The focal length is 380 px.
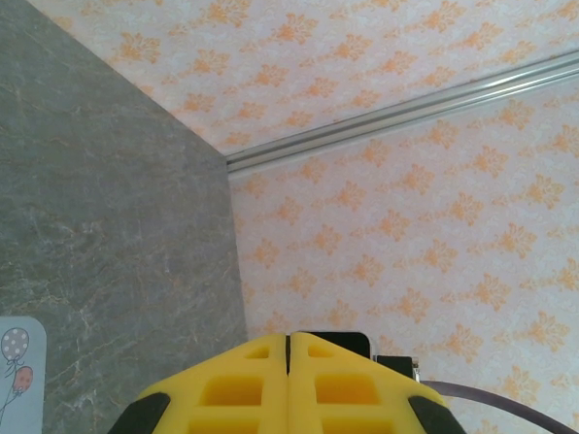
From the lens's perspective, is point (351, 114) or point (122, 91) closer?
point (122, 91)

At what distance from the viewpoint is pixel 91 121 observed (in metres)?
0.408

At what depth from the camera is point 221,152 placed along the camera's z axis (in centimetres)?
74.8

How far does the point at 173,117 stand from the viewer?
58.6 centimetres

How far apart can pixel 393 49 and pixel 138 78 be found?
365 mm

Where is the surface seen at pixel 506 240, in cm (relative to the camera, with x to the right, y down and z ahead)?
(35.6, 3.8, 62.9)

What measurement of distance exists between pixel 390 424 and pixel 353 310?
2.111 feet

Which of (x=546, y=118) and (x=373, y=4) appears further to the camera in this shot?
(x=546, y=118)

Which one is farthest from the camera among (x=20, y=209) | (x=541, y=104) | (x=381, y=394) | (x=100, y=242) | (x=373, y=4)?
(x=541, y=104)

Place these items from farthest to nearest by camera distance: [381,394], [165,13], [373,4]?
[373,4] > [165,13] > [381,394]

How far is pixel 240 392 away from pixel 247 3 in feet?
1.501

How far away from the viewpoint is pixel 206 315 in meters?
0.546

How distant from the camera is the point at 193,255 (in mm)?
550

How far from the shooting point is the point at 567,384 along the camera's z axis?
566 millimetres

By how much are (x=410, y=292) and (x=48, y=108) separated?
580 mm

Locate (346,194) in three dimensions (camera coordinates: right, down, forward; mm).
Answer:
(108, -43, 728)

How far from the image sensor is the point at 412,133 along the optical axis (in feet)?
2.337

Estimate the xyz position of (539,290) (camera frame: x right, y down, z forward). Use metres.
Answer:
(0.391, 0.115, 0.600)

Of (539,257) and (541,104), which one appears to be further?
(541,104)

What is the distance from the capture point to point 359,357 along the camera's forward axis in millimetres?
78

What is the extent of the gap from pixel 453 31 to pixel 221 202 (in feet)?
1.480

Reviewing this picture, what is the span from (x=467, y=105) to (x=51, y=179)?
0.657 meters

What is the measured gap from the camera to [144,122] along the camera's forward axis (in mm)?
505
